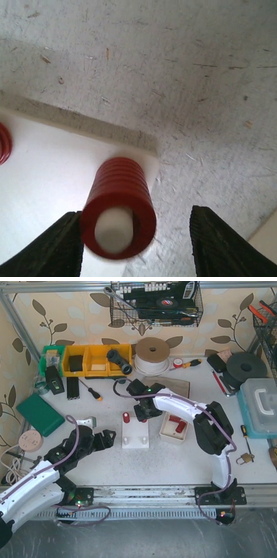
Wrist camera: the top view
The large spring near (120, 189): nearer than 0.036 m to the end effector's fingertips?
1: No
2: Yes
2
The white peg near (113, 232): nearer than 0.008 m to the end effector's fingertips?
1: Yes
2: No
2
